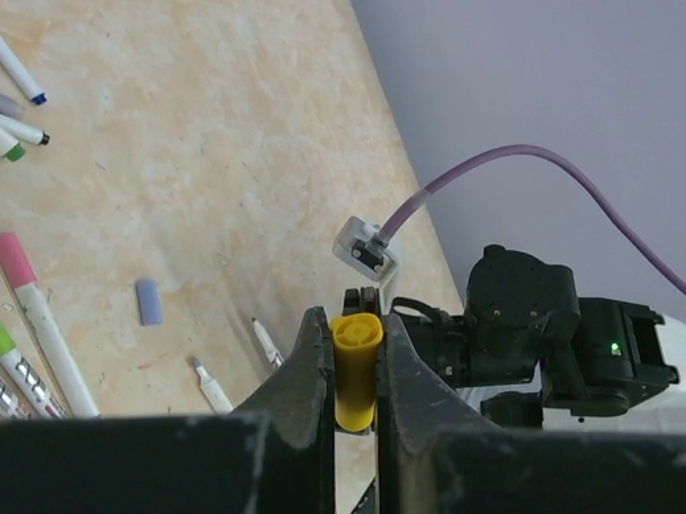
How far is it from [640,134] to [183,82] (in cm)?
60.0

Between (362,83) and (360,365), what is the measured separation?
0.687 m

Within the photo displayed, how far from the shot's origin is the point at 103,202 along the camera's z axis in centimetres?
35.6

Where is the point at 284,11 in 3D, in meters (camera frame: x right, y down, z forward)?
(-0.069, -0.292, 0.613)

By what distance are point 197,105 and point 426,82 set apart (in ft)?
1.508

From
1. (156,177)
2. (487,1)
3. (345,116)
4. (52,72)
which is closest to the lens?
(52,72)

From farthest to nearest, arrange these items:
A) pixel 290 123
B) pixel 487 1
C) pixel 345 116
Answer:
pixel 487 1 > pixel 345 116 > pixel 290 123

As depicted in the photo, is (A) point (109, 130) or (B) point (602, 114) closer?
(A) point (109, 130)

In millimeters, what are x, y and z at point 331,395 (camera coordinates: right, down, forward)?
(-2, 23, 87)

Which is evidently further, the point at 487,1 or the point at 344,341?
the point at 487,1

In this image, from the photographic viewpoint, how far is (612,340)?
36.3 centimetres

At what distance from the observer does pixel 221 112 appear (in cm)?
47.7

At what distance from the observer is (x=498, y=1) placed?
72.8 cm

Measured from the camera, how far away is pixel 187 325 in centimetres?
38.7

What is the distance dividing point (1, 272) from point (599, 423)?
41.6 cm

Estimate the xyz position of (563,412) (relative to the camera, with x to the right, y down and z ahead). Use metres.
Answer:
(0.161, 0.114, 0.369)

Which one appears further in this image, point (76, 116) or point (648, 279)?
point (648, 279)

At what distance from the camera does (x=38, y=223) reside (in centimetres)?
31.7

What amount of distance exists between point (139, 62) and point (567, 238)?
0.635 meters

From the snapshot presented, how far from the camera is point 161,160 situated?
406 mm

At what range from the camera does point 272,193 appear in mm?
507

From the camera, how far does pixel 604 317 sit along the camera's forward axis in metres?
0.373

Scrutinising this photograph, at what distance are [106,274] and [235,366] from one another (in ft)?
0.413
